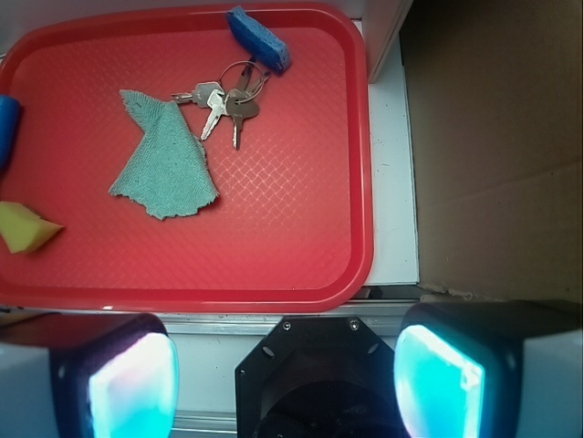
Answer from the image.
Q: Distance from the surface at column 410, row 212 to the surface at column 103, row 151? Answer in a sentence.
A: The Euclidean distance from the surface at column 103, row 151 to the surface at column 410, row 212 measures 32.6 cm.
Q: At which pixel can you see a crumpled grey-green cloth, and how far away, in centimeters?
A: column 169, row 164, 30.5 cm
Q: Point to the textured red plastic tray, then give the depth in centimeters.
A: column 301, row 228, 30.2 cm
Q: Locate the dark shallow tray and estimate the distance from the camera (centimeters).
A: I don't see the dark shallow tray anywhere in the frame.
Q: At which pixel can you see a small blue rectangular sponge, and how far away, in centimeters?
A: column 258, row 38, 28.8 cm
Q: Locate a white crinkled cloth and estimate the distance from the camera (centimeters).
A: This image doesn't seem to have a white crinkled cloth in it.
